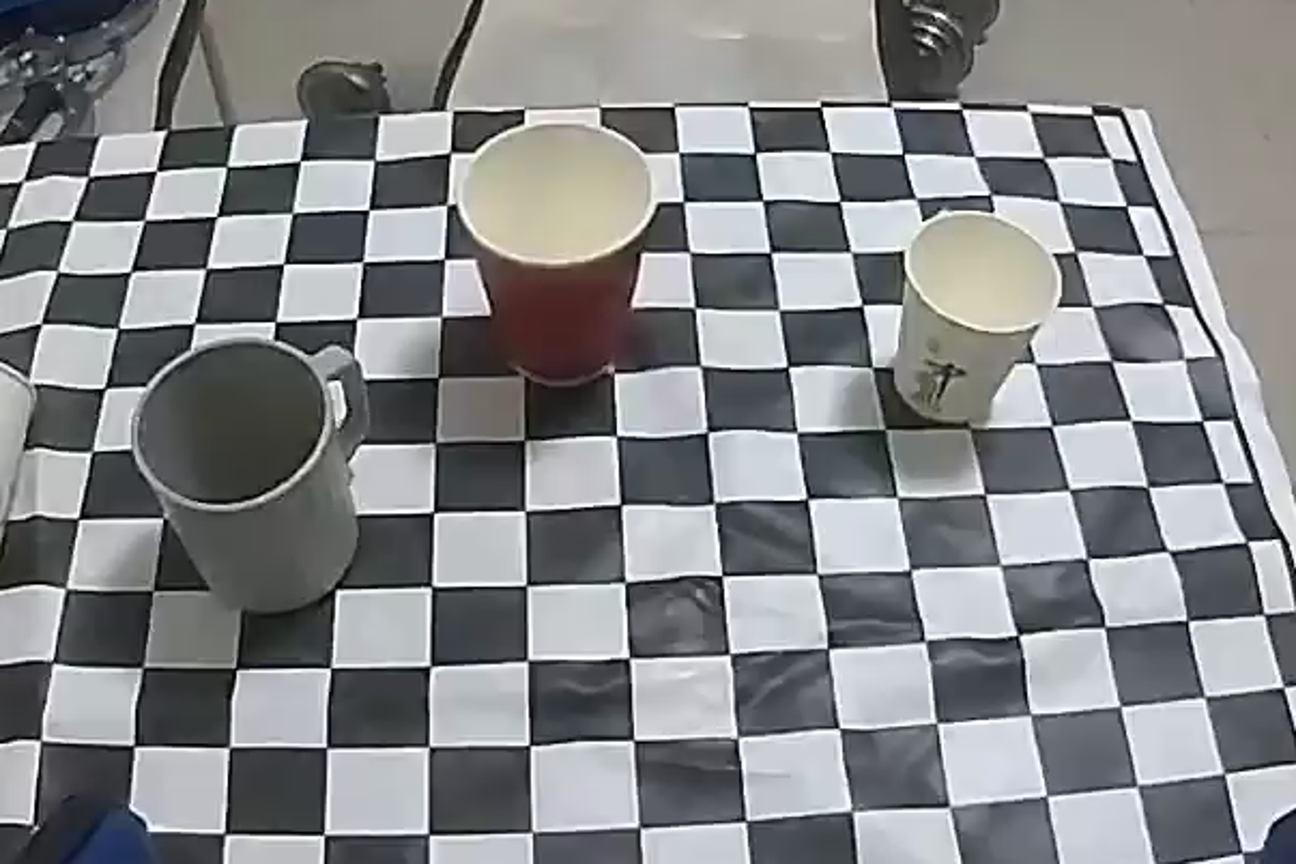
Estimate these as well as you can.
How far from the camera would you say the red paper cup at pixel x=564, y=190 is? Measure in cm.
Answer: The camera is 59.5 centimetres from the red paper cup at pixel x=564, y=190.
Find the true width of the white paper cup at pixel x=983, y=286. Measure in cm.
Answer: 6.5 centimetres wide.
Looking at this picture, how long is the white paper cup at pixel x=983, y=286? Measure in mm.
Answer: Maybe 106 millimetres.
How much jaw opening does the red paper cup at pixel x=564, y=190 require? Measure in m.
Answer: The red paper cup at pixel x=564, y=190: about 0.077 metres.
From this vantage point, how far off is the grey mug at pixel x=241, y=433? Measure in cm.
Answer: It's 55.9 centimetres away.
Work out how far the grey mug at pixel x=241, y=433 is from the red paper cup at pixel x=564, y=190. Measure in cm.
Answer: roughly 18.2 centimetres
